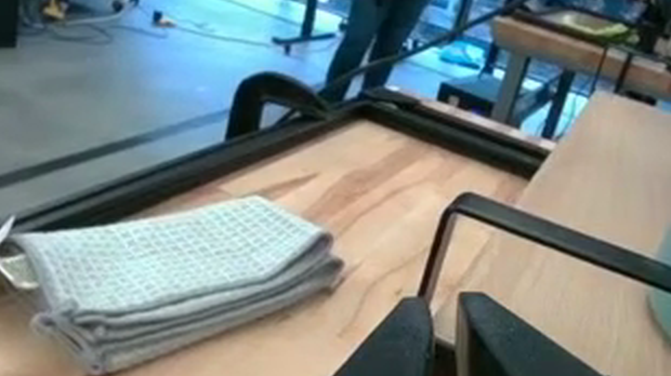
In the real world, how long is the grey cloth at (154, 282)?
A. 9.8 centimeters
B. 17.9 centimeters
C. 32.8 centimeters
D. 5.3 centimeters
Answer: B
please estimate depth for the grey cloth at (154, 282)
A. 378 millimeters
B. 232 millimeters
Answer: A
